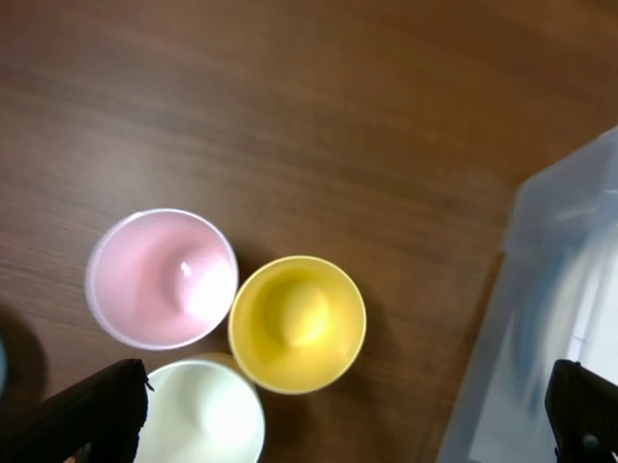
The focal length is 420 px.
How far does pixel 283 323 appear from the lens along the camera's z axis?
317 mm

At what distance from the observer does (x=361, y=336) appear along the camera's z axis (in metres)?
0.232

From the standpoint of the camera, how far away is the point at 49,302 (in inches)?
12.27

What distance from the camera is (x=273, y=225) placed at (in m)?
0.326

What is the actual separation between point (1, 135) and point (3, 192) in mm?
42

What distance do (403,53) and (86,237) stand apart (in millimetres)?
288

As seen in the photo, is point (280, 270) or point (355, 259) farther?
point (355, 259)

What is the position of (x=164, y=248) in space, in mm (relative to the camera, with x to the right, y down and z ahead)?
(-102, 12, 309)

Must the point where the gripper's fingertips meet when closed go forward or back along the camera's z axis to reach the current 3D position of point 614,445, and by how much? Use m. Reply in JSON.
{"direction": "back", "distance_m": 0.027}

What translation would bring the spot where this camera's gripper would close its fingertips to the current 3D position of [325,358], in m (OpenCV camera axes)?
(0.002, 0.048, 0.176)

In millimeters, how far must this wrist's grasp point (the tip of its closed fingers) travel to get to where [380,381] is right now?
242

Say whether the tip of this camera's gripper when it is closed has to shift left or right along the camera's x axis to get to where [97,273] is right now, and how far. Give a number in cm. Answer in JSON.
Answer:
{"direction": "left", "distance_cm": 12.5}

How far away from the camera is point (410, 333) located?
0.322 metres

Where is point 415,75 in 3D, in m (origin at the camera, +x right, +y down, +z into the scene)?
(0.090, -0.132, 0.346)

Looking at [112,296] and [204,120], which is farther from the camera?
[204,120]

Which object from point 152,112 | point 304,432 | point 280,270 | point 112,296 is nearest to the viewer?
point 112,296

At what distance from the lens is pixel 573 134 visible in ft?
1.143

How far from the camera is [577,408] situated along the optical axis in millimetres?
78

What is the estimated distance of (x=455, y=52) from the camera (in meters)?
0.350

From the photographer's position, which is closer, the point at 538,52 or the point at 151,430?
the point at 151,430

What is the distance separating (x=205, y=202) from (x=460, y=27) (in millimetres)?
263

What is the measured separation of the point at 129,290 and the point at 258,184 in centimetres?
11.8

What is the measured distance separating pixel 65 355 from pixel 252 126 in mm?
213

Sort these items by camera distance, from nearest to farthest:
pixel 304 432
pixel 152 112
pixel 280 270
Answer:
pixel 280 270 → pixel 304 432 → pixel 152 112

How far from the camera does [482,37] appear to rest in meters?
0.353

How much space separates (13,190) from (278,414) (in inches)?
9.86

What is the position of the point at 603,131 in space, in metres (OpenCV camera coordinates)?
(0.265, -0.090, 0.351)
